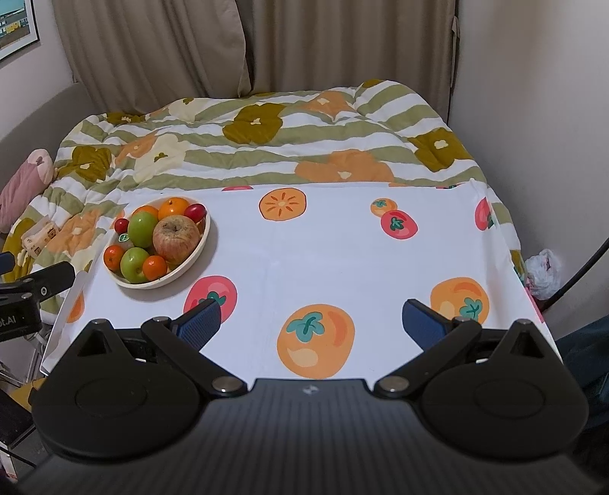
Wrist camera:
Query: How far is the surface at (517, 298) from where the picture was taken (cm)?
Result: 27.1 centimeters
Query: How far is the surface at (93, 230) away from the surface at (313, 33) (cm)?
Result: 126.5 centimeters
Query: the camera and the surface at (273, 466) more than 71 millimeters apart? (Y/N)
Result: N
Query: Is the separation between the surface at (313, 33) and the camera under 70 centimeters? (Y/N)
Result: N
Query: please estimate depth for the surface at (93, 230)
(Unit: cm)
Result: 75.5 centimeters
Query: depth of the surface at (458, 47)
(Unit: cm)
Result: 102.7 centimeters
